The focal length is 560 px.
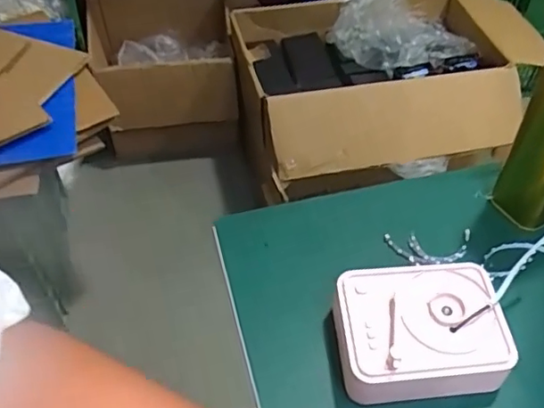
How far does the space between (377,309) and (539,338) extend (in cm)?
15.2

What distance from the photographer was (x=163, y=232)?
1751 millimetres

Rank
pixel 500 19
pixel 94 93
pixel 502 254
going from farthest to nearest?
1. pixel 500 19
2. pixel 94 93
3. pixel 502 254

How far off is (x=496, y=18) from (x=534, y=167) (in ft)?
4.100

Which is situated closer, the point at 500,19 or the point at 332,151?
the point at 332,151

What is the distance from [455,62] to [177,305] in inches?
44.32

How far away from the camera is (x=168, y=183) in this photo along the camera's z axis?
165.2cm

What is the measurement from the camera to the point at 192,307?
1848mm

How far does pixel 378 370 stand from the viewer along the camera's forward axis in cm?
38.5

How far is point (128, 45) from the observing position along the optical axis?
1.494 m

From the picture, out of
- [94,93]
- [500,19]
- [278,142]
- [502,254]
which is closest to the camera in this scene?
[502,254]

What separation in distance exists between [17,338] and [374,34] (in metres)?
1.185

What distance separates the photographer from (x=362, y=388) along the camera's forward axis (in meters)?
0.415

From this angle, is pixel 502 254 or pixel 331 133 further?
pixel 331 133

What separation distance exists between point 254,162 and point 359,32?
1.488ft

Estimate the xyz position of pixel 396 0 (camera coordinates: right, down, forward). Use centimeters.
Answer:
(33.0, -53.7, 147.4)

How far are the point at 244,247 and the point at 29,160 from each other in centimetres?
58.8

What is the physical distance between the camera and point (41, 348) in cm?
37.1

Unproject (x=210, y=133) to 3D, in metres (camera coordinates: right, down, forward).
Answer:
(-0.164, -0.194, 1.585)

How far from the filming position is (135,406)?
347 millimetres

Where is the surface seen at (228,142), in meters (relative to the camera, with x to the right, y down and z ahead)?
(-0.118, -0.172, 1.621)

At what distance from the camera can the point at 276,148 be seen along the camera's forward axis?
123.1 centimetres
